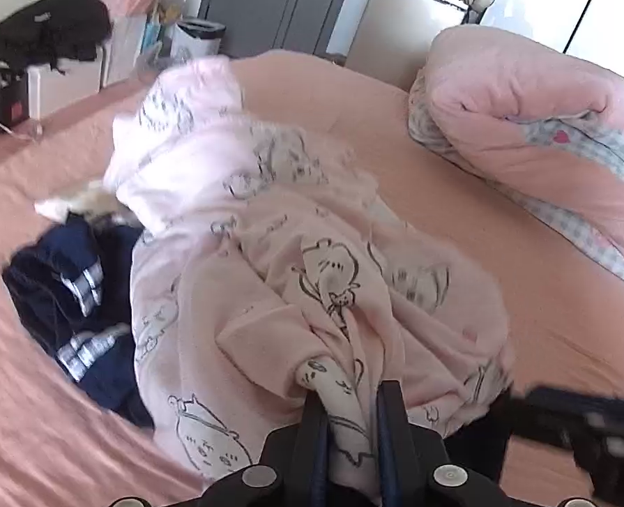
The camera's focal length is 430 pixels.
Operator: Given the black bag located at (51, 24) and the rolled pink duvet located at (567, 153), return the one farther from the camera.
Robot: The black bag
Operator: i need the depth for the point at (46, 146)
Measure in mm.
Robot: Approx. 459mm
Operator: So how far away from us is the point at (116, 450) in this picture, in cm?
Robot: Approx. 24.5cm
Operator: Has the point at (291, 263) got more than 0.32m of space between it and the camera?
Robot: Nope
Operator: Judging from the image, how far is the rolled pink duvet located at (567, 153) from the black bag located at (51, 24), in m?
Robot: Approx. 1.599m
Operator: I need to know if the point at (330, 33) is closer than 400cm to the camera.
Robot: Yep
